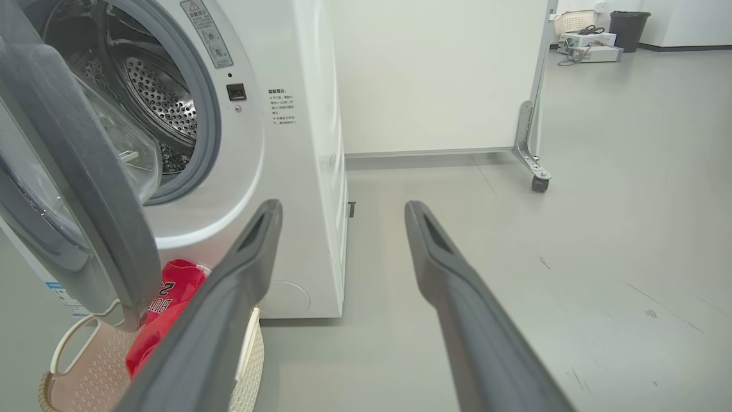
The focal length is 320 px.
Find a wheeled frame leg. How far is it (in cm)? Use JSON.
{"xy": [521, 150], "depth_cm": 98.5}
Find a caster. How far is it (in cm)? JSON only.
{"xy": [538, 182], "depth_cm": 87.5}
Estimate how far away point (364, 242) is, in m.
0.763
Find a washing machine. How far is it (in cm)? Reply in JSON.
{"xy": [130, 94], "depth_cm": 70.7}
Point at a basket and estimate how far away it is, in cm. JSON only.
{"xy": [84, 388], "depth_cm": 43.5}
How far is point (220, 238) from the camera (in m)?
0.471
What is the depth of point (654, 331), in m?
0.497
